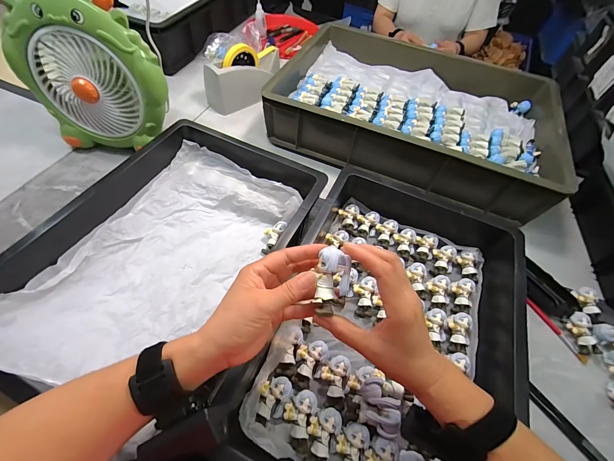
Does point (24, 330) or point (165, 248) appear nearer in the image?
point (24, 330)

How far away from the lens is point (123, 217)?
0.459 meters

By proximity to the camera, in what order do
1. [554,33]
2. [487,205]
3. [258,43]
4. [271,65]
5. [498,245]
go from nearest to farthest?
[498,245] → [487,205] → [271,65] → [258,43] → [554,33]

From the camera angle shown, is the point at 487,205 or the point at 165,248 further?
the point at 487,205

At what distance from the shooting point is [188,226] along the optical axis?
0.483m

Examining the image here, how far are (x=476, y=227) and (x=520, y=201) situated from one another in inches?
4.29

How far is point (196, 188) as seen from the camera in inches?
20.10

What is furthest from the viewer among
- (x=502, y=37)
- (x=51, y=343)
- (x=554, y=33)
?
(x=502, y=37)

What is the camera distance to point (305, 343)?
400mm

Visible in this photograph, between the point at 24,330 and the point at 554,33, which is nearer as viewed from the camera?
the point at 24,330

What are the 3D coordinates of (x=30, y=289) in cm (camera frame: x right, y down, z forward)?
(-36.9, 7.9, 37.4)

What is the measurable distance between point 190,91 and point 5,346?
0.625 metres

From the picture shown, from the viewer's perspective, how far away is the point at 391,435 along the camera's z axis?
325 millimetres

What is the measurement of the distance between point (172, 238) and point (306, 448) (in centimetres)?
35.4

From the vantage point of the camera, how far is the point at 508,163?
1.826ft

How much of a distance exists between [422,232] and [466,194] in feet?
0.433

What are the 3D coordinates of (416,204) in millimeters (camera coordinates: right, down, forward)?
(208, -49, 554)

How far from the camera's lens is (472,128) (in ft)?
2.104

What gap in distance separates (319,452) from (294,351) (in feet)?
0.368

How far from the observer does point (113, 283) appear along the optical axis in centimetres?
42.0

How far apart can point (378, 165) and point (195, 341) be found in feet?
1.627

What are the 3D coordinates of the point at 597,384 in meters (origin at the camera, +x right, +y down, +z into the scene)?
(0.392, 0.208, 0.395)

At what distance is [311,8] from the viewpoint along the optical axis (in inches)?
72.96
